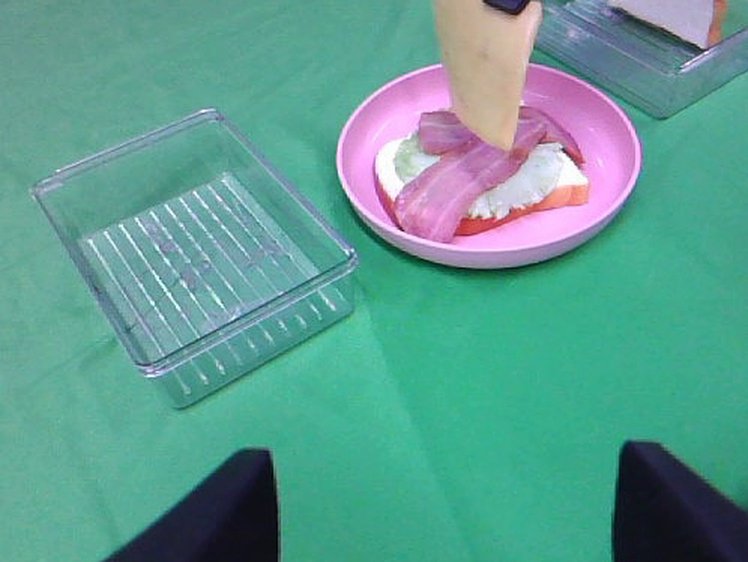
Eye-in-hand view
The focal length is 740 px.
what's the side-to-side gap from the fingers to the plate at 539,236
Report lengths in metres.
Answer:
0.071 metres right
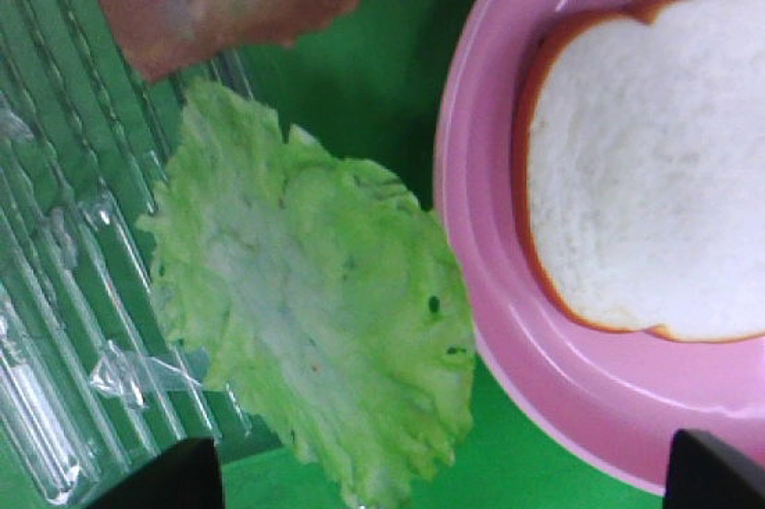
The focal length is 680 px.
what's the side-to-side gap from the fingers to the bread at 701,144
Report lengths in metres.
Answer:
0.073 metres right
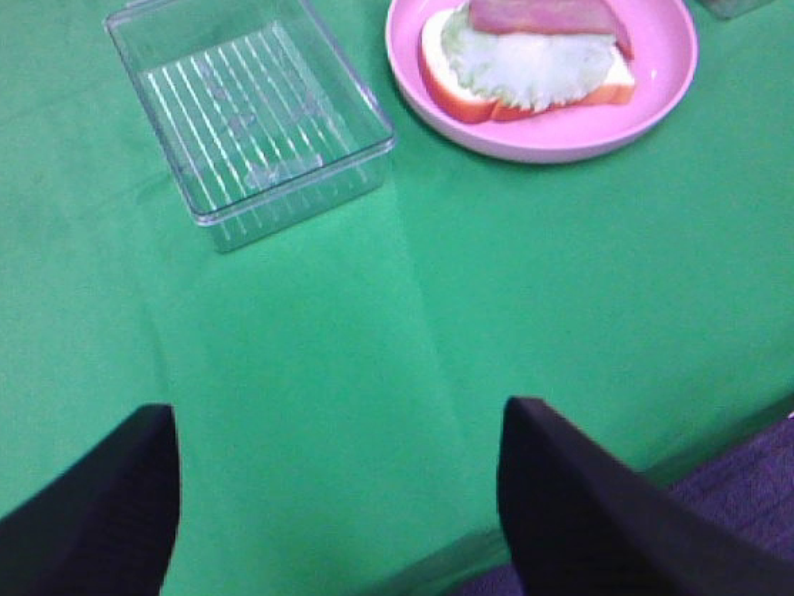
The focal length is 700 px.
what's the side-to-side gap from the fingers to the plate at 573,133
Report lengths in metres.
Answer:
0.167 metres right
